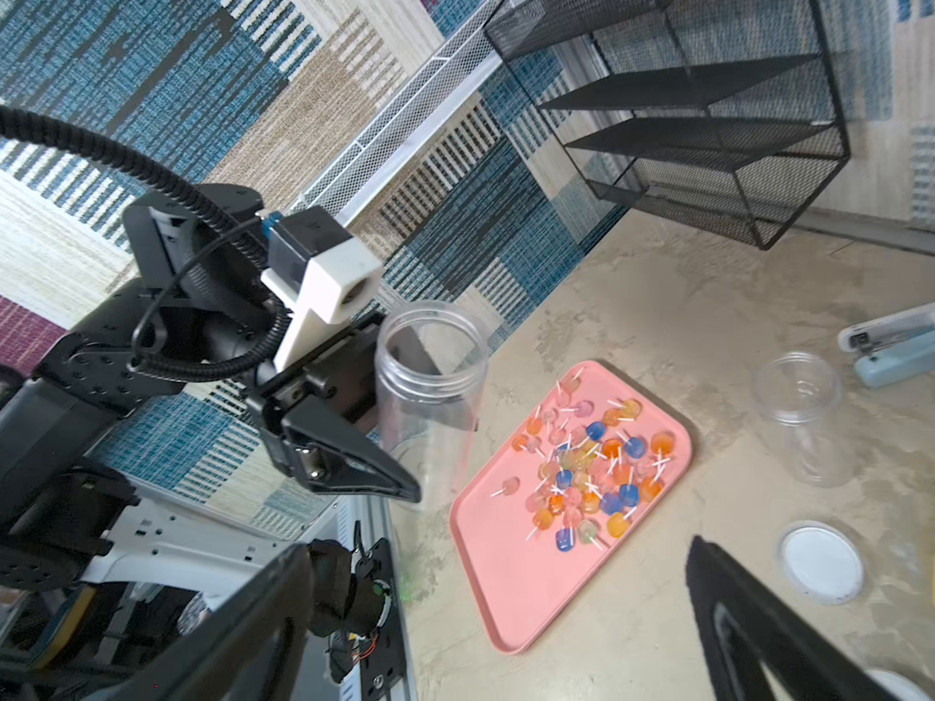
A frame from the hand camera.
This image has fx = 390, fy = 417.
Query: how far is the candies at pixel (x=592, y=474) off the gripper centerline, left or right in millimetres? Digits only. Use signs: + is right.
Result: +106
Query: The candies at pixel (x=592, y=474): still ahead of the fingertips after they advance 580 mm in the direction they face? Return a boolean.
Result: false
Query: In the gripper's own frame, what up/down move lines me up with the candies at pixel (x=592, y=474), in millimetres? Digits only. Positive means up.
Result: -252
